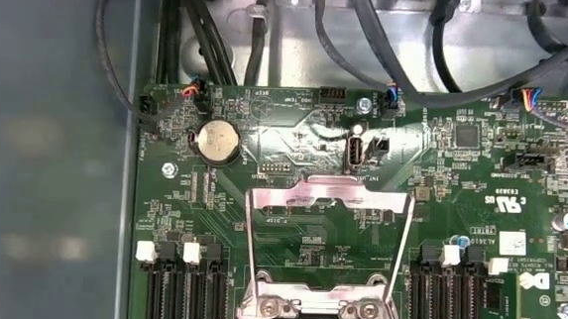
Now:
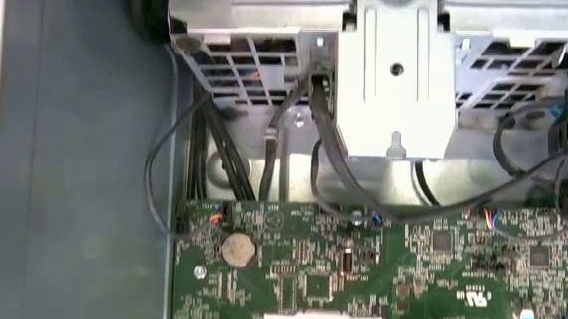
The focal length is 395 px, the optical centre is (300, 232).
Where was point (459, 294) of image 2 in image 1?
[488, 198]
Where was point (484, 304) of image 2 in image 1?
[518, 210]
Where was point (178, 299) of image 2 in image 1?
[141, 205]
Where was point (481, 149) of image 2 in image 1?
[507, 37]
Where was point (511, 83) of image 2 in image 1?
out of view
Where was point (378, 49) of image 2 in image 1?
out of view
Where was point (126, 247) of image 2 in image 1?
[65, 91]
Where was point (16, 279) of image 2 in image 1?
out of view
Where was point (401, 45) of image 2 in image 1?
out of view
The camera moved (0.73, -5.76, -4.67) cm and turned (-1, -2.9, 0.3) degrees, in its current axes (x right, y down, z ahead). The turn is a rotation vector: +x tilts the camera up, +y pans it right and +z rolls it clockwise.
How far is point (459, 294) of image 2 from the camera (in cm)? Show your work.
In image 1: (488, 198)
Lens distortion: small
Without the rotation = (488, 198) rotated by (1, 2.9, -0.3) degrees = (513, 189)
Disparity in y = 189 - 294 = -105 px
Pixels from centre = 189 - 232 = -43 px
Depth = (focal length * move down - pixels from centre * move ahead) / disparity = (395 * (-5.76) - (-43) * (-4.67)) / (-105) = (-2275.2 - 200.81) / (-105) = -2476.01 / (-105) = 23.6 cm
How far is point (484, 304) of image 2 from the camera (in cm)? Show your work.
In image 1: (518, 210)
Lens distortion: small
Without the rotation = (518, 210) rotated by (1, 2.9, -0.3) degrees = (545, 201)
Disparity in y = 201 - 304 = -103 px
Pixels from centre = 201 - 232 = -31 px
Depth = (focal length * move down - pixels from centre * move ahead) / disparity = (395 * (-5.76) - (-31) * (-4.67)) / (-103) = (-2275.2 - 144.77) / (-103) = -2419.97 / (-103) = 23.5 cm
